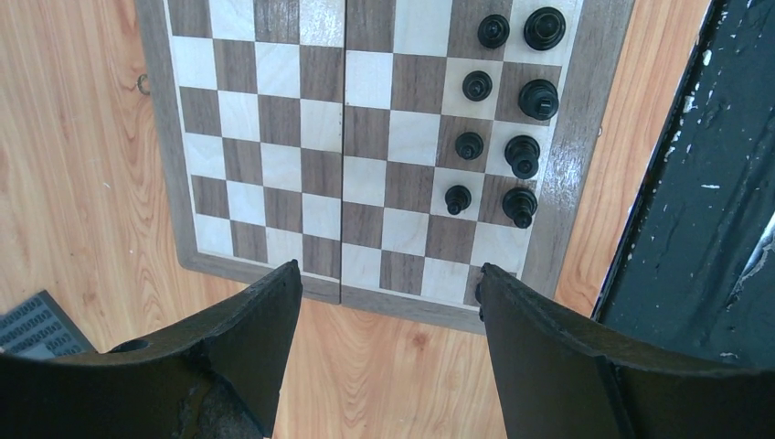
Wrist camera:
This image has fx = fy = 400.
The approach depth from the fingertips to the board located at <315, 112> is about 126mm.
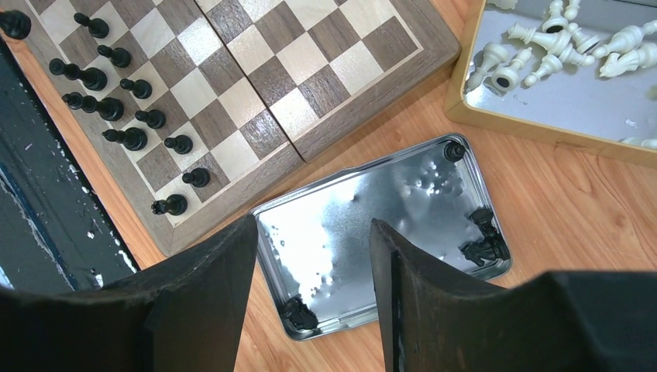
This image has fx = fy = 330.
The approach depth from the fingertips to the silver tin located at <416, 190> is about 89mm.
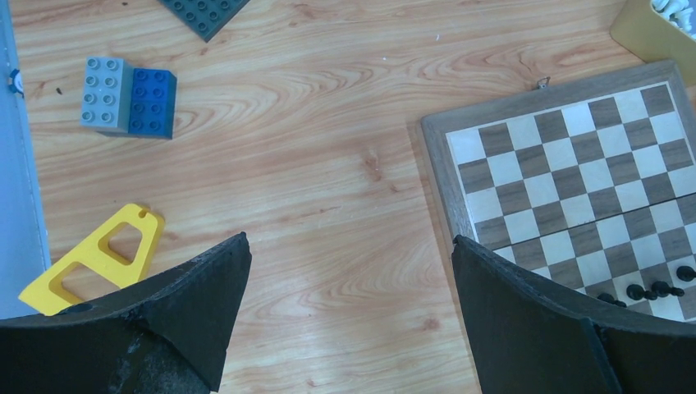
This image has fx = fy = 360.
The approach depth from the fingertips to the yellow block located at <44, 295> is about 50mm.
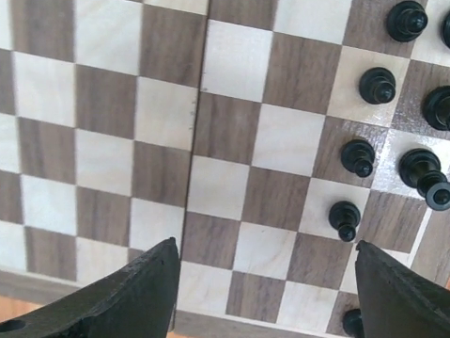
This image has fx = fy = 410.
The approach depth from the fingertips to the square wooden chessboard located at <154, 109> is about 72mm.
